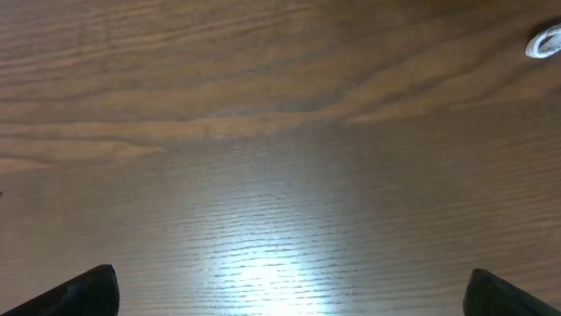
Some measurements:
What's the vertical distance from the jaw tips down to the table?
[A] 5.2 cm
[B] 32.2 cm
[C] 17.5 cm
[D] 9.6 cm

[C]

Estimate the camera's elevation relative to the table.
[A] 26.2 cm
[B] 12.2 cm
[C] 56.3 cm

[A]

